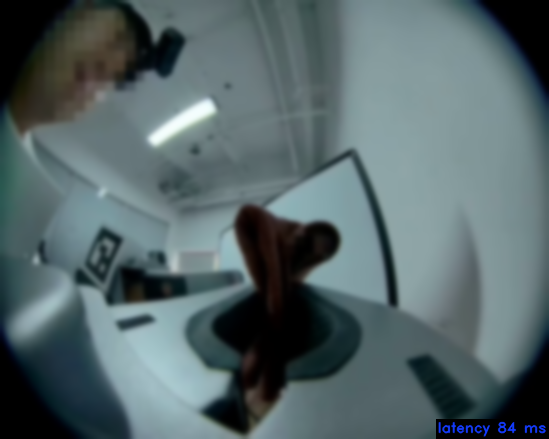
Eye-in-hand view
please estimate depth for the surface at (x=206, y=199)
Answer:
2.75 m or so.
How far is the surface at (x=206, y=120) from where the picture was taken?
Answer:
About 1.90 m.
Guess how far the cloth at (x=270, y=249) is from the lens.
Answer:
Around 0.09 m.
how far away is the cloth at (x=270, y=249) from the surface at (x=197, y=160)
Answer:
The distance is about 3.60 m.
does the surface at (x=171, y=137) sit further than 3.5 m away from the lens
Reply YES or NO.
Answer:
NO
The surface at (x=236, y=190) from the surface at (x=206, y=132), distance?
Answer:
My estimate is 1.36 m.
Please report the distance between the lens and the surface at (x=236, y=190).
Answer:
The camera is 2.50 m from the surface at (x=236, y=190).
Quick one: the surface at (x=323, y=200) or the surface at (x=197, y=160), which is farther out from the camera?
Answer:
The surface at (x=197, y=160) is further away.
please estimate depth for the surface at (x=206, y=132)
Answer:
About 2.13 m.
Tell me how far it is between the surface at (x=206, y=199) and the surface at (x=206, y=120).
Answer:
1.65 m or so.
